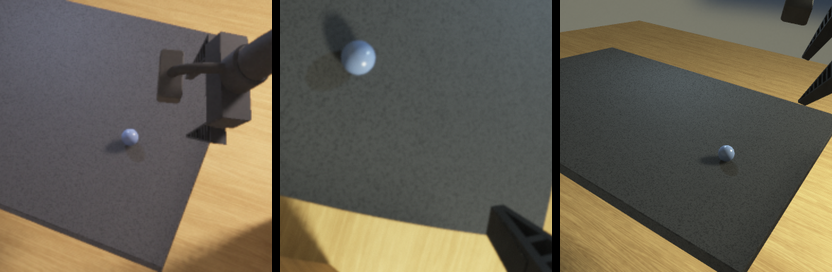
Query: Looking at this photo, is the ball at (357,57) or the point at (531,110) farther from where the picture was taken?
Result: point at (531,110)
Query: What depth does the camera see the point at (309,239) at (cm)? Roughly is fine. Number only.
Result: 126
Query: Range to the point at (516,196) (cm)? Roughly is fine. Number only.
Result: 60
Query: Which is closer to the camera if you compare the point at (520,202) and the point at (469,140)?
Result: point at (469,140)
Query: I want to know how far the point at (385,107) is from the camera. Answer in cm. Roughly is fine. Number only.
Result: 44
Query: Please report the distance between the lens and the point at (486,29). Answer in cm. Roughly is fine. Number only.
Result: 55
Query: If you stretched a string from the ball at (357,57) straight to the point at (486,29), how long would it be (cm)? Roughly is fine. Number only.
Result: 27
